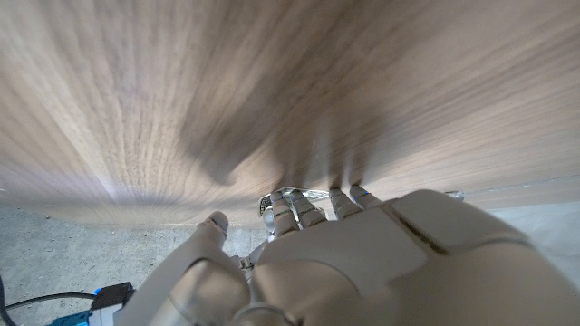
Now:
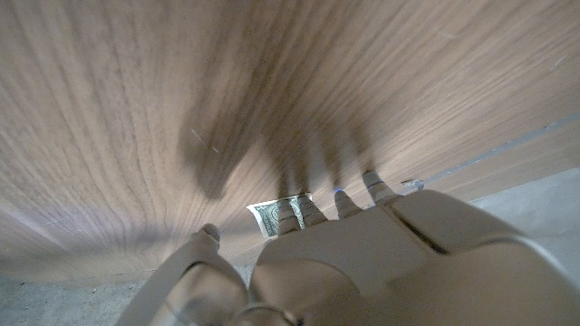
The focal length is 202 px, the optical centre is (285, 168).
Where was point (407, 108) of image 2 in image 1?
[510, 144]
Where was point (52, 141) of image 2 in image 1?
[187, 135]
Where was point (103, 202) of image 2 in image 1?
[182, 177]
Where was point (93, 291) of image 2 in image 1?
[112, 233]
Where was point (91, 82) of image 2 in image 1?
[267, 100]
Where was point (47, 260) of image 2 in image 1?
[94, 208]
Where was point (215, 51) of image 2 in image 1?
[398, 90]
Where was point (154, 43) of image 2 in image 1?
[354, 79]
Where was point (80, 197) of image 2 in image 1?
[166, 173]
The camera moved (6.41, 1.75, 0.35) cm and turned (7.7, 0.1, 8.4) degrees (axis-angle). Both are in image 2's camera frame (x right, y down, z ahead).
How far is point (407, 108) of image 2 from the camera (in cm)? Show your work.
Match in image 1: (510, 144)
Lens distortion: small
Without the rotation = (510, 144) rotated by (-7.7, -0.1, -8.4) degrees = (501, 139)
Shift in x = 501 - 407 = 94 px
Pixels from centre = 501 - 285 = 216 px
Depth = (focal length · move right - pixels from centre · move ahead) / shift = (202 · 6.41 - 216 · 0.35) / 94 = (1294.82 - 75.6) / 94 = 1219.22 / 94 = 13.0 cm
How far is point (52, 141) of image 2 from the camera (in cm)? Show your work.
Match in image 1: (187, 135)
Lens distortion: small
Without the rotation = (187, 135) rotated by (-7.7, -0.1, -8.4) degrees = (186, 177)
Shift in x = 186 - 52 = 134 px
Pixels from centre = 186 - 285 = -99 px
Depth = (focal length · move right - pixels from centre · move ahead) / shift = (202 · 6.41 - (-99) · 0.35) / 134 = (1294.82 - (-34.65)) / 134 = 1329.47 / 134 = 9.9 cm
